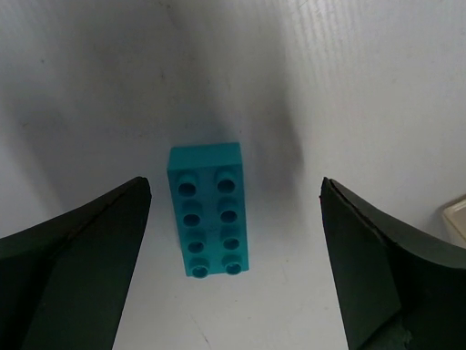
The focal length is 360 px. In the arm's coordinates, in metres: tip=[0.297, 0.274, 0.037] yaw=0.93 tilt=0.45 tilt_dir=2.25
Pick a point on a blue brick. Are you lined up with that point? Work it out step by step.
Blue brick: at (209, 211)
Going straight down, the gripper lands at: (234, 185)
Gap right in the image ≈ -0.011 m
Gap up in the image ≈ -0.014 m
Image right, in the arm's axes = (cos(yaw), sin(yaw)) = (cos(0.93), sin(0.93)) = (0.598, 0.802)
Image up, in the arm's axes = (-sin(yaw), cos(yaw)) = (-0.802, 0.598)
Move = gap right × image right + gap up × image up = -0.011 × (0.598, 0.802) + (-0.014) × (-0.802, 0.598) = (0.005, -0.017) m
Target = tip + move = (0.297, 0.274) + (0.005, -0.017) = (0.302, 0.257) m
Length of the move = √(0.005² + (-0.017)²) = 0.018 m
Lined up (within 0.02 m)? 0.018 < 0.02, so yes
